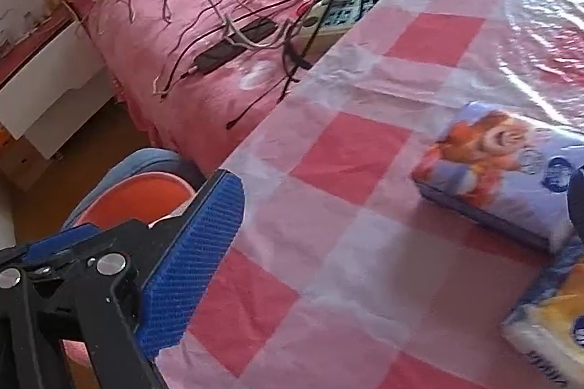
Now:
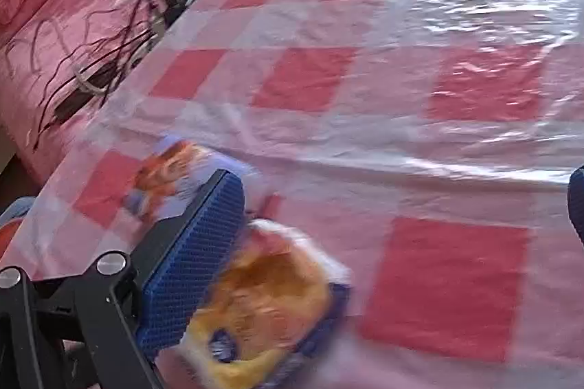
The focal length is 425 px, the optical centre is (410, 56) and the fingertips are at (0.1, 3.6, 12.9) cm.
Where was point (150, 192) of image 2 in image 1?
[475, 166]
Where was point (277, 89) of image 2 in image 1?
[567, 66]
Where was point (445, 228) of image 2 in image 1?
out of view
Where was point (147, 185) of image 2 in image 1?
[466, 157]
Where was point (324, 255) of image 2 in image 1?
out of view
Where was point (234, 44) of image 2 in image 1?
[492, 14]
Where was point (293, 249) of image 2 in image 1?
out of view
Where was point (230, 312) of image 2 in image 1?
out of view
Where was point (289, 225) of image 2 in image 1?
out of view
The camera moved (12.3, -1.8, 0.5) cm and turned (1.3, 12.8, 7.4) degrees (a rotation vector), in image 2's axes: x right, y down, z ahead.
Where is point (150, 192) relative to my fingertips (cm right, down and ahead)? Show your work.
Same point in image 1: (475, 166)
Lens distortion: too large to triangulate
Depth ~ 17.3 cm
Right of the camera ~ -12.8 cm
Down from the camera ~ 6.7 cm
From the fingertips = (right, down, depth) - fingertips = (-12.8, 6.7, 17.3) - (0.1, 3.6, 12.9) = (-12.9, 3.1, 4.4) cm
Would closing now pinch that exact spot? no
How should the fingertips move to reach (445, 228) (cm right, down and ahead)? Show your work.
Same point in image 1: out of view, so can't triangulate
Depth ~ 16.2 cm
Right of the camera ~ 1.4 cm
Down from the camera ~ 7.0 cm
From the fingertips = (right, down, depth) - fingertips = (1.4, 7.0, 16.2) - (0.1, 3.6, 12.9) = (1.3, 3.4, 3.3) cm
Would closing now pinch that exact spot? no
